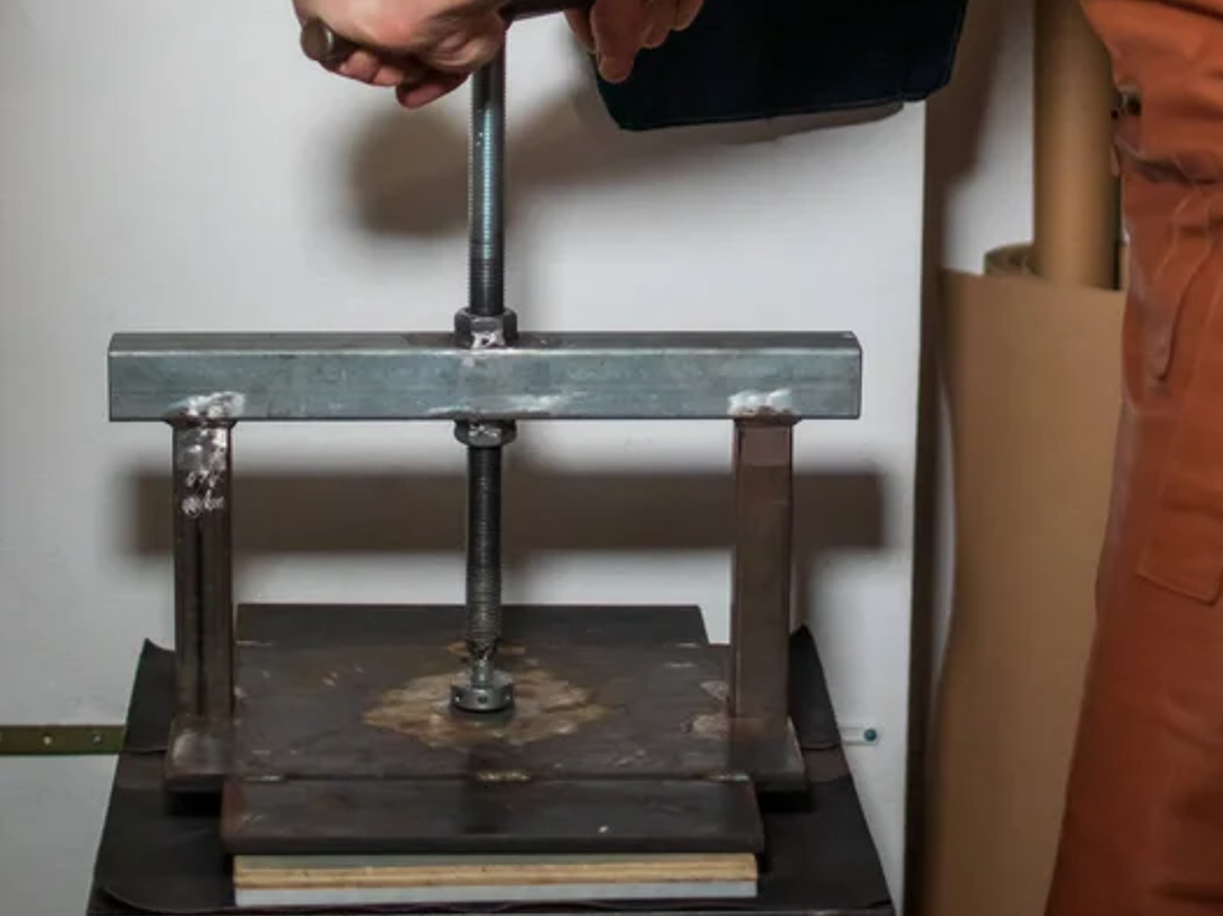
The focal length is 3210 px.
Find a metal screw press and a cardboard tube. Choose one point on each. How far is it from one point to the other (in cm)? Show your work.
Metal screw press: at (476, 336), depth ≈ 179.8 cm
Cardboard tube: at (1068, 117), depth ≈ 223.2 cm
Gap in the image plane ≈ 40.9 cm
Depth gap = 223.2 - 179.8 = 43.4 cm
Distance = √(gap in the image plane² + depth gap²) = √(40.9² + 43.4²) = 59.6 cm
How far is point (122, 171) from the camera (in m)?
2.058
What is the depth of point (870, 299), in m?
2.124
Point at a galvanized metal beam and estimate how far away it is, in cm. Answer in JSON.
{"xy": [485, 376], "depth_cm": 178.4}
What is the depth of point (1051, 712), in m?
2.132
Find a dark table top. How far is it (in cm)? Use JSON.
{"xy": [196, 875], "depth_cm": 169.2}
